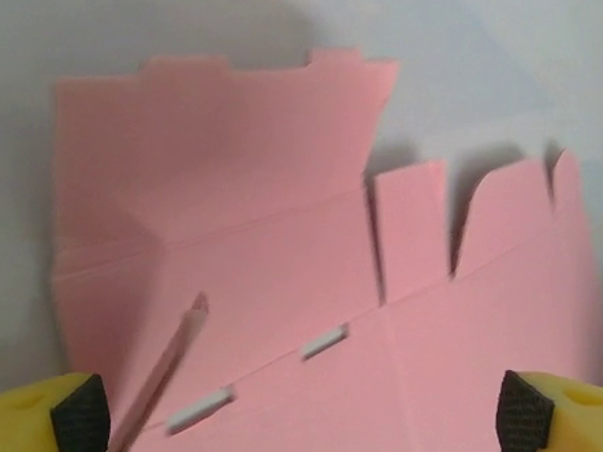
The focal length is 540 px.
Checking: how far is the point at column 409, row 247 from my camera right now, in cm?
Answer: 19.6 cm, roughly.
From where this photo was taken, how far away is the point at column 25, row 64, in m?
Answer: Approximately 0.114 m.
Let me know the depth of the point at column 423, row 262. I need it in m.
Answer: Its depth is about 0.201 m.
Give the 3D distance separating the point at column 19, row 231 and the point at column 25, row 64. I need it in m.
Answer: ~0.036 m
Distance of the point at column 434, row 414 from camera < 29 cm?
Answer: yes
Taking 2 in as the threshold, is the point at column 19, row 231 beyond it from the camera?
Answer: yes
